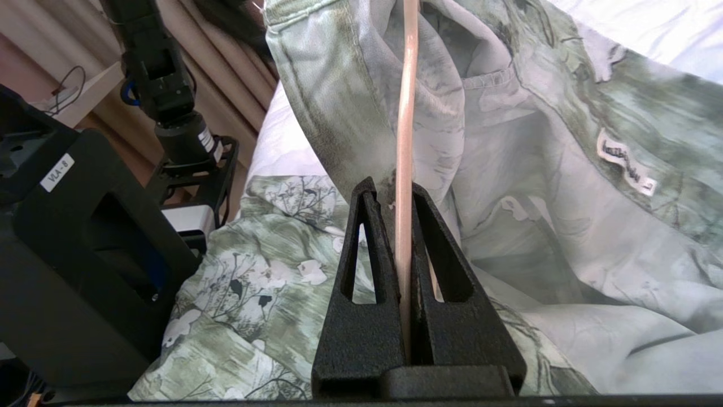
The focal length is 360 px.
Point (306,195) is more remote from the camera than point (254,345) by 87 mm.
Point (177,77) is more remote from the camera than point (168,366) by 224 mm.
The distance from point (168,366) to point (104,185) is 184 mm.
